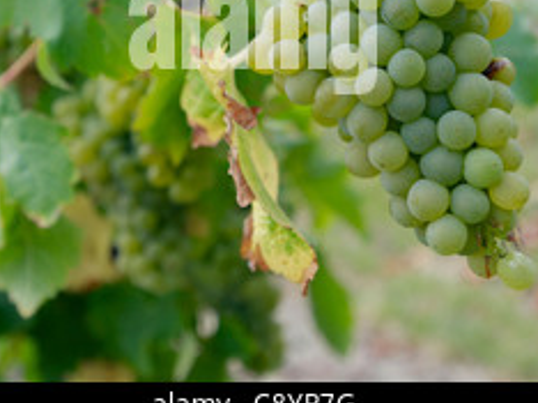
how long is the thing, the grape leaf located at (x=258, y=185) about 0.087 m
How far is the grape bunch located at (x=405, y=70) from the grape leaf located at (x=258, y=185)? about 0.071 m
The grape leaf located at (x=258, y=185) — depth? about 0.385 m
